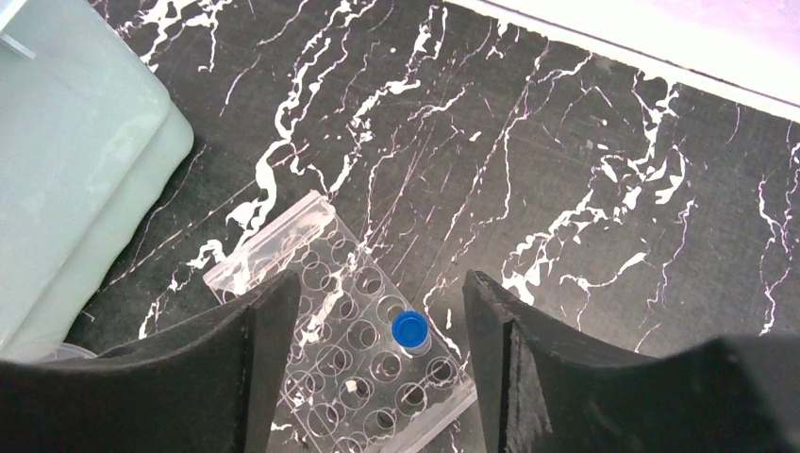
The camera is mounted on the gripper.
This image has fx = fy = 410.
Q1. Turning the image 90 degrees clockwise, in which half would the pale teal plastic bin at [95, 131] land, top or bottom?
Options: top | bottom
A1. top

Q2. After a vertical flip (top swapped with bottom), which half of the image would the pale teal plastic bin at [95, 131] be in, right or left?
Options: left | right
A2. left

